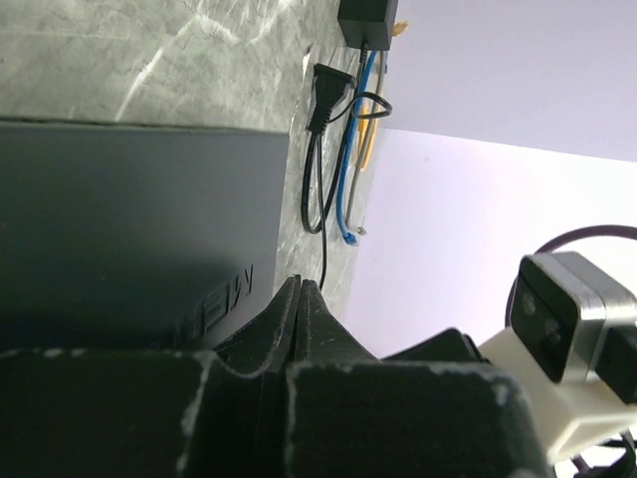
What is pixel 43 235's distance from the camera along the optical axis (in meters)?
0.068

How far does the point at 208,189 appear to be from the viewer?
12.7 centimetres

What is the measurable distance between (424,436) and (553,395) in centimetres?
15.1

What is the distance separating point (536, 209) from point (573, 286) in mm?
751

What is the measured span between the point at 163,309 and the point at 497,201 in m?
0.828

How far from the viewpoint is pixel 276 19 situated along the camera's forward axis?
0.584 feet

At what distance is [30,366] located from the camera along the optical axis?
3.4 centimetres

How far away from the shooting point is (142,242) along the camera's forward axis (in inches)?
3.78

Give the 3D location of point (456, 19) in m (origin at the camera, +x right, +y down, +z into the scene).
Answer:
(0.198, -0.316, 0.549)

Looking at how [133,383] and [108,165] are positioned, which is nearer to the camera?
[133,383]

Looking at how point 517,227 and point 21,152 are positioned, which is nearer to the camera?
point 21,152

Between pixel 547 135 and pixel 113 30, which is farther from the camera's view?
pixel 547 135

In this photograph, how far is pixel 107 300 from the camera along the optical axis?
0.086 m

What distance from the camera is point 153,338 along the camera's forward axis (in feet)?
0.348

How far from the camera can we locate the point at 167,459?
0.029 metres

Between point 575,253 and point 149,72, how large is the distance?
17.3 cm

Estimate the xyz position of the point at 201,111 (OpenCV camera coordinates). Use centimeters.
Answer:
(-3.9, -4.4, 13.2)

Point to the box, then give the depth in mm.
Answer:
[129,229], 90 mm
